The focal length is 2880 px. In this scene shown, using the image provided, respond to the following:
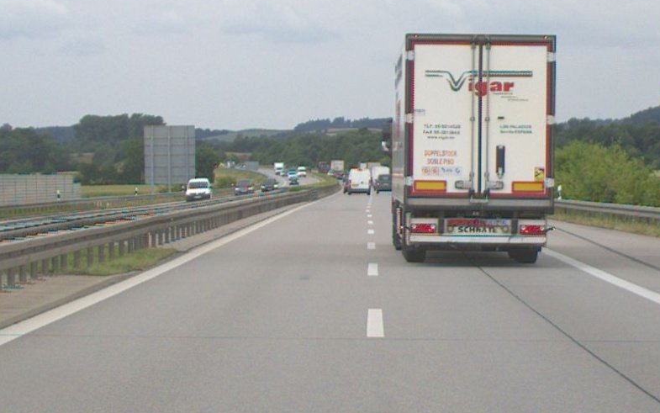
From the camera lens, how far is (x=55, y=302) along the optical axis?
110 feet

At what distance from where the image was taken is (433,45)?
48.4 metres

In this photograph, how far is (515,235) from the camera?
160 ft

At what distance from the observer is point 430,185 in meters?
48.5

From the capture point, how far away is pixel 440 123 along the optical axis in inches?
1906
